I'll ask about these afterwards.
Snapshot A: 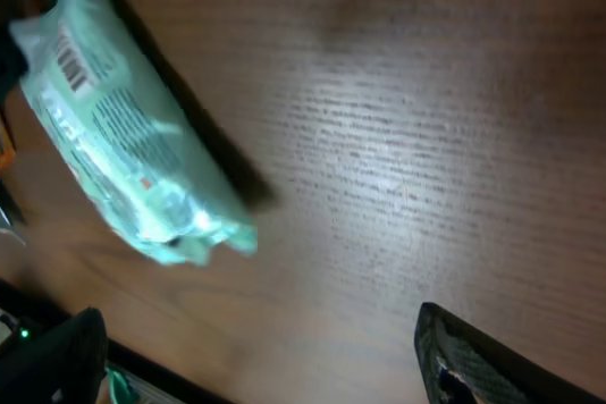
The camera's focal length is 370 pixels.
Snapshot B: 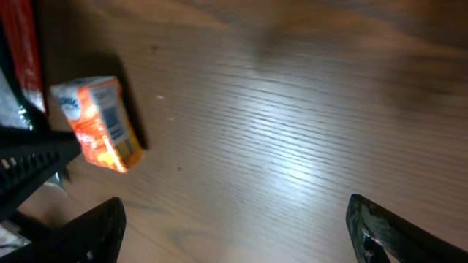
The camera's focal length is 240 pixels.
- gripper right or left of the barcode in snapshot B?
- right
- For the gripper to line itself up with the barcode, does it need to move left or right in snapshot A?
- left
